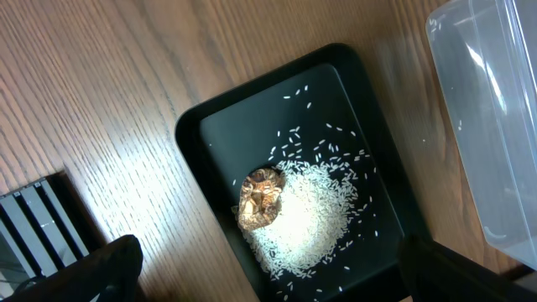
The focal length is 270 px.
- the black tray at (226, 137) L/R of the gripper: left
- the black tray z-depth: 28.6 cm
